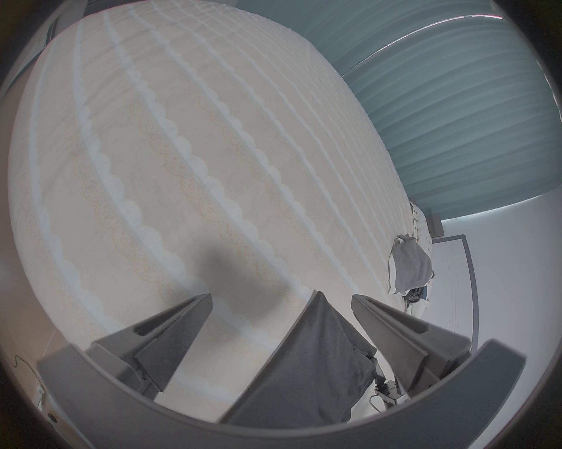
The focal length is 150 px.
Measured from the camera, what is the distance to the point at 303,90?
30.1 centimetres

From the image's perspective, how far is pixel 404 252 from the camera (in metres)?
0.414

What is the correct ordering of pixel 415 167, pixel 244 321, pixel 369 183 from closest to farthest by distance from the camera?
pixel 244 321, pixel 369 183, pixel 415 167

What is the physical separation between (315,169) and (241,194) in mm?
151

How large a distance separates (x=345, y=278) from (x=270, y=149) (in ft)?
0.797

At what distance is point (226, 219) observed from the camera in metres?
0.147

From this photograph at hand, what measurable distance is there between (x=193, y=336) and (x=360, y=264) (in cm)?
31.4

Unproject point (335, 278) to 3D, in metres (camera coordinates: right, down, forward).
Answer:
(0.090, 0.088, 0.234)

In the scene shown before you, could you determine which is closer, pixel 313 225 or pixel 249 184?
pixel 249 184

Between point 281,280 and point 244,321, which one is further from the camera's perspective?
point 281,280

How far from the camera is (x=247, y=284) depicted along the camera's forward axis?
0.147 m

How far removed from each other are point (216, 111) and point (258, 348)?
11.17 inches

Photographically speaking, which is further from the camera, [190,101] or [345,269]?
[345,269]

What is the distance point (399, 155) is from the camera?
3.647 feet

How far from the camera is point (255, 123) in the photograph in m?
0.190

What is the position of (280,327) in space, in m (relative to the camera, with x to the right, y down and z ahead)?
(0.000, 0.121, 0.159)

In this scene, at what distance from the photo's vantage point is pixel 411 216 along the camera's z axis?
89.7cm

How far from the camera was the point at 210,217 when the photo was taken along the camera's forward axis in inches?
5.41

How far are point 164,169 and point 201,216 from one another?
0.059 m

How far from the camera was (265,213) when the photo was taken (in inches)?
6.93

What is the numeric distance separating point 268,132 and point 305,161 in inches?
2.97

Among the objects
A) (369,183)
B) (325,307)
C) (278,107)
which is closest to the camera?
(325,307)

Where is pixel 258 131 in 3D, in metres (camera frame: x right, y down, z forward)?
(-0.031, -0.129, 0.190)
